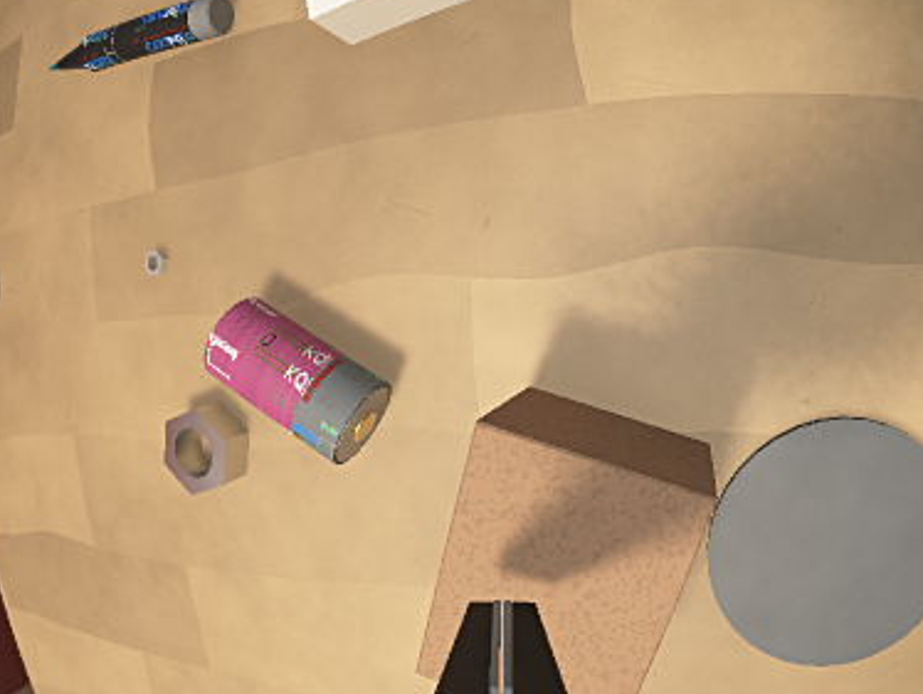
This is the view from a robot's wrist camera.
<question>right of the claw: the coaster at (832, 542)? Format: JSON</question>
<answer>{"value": true}</answer>
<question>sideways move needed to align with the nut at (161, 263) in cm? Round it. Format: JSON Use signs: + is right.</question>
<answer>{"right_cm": -14}</answer>
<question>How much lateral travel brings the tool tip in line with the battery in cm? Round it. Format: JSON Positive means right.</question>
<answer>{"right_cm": -7}</answer>
